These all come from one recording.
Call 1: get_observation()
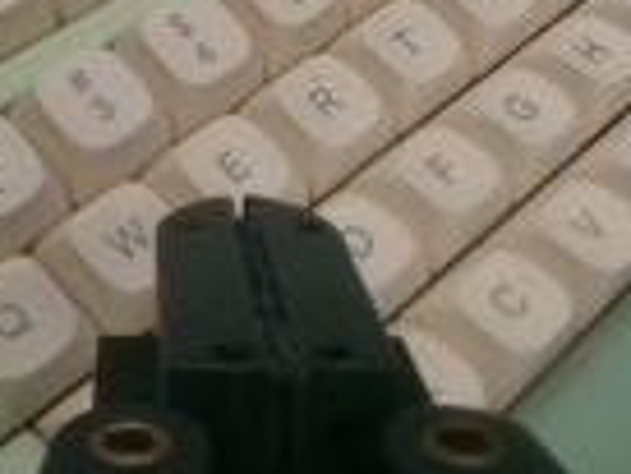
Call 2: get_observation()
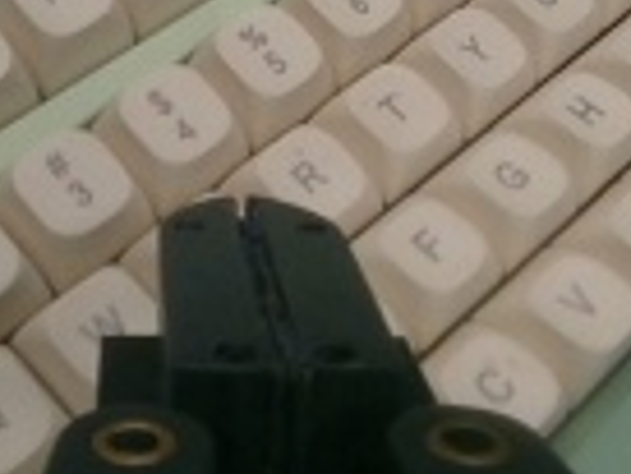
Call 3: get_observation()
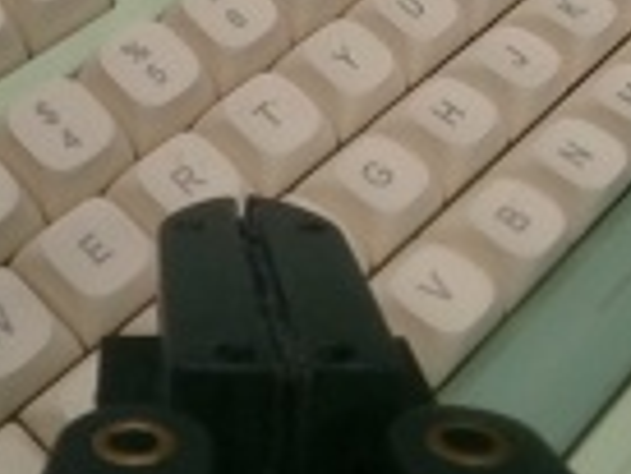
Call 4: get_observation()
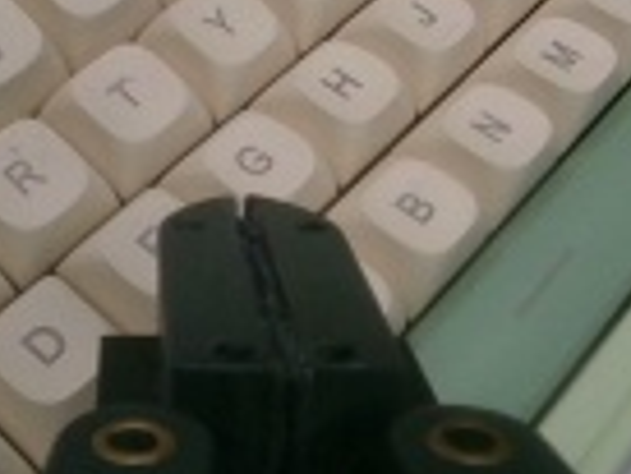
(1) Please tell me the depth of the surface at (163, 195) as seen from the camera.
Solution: 12.7 centimeters
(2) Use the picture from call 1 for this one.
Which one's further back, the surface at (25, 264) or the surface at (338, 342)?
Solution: The surface at (25, 264)
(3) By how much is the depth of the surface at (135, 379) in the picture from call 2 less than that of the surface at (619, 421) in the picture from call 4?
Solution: 4.9 centimeters
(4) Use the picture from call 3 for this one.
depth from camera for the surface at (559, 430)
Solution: 14.7 centimeters
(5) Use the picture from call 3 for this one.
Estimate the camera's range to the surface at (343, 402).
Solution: 7.5 centimeters
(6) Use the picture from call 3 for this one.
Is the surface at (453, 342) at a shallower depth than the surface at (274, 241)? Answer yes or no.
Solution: No
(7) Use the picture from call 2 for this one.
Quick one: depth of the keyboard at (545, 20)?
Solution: 17.0 centimeters
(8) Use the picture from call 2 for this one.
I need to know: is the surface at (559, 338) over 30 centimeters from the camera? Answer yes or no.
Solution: No
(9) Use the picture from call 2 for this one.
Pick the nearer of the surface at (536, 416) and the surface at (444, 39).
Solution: The surface at (536, 416)
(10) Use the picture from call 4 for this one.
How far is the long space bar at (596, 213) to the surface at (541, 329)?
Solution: 2.0 centimeters
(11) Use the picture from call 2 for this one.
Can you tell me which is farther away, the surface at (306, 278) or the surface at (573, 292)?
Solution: The surface at (573, 292)
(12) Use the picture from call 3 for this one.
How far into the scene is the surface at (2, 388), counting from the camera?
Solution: 12.8 centimeters
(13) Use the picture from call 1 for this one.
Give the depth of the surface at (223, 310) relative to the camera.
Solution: 7.9 centimeters
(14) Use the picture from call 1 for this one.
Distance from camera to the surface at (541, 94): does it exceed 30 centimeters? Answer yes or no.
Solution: No
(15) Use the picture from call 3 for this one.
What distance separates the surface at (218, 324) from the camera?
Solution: 7.8 centimeters
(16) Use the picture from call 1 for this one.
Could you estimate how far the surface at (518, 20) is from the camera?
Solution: 16.6 centimeters
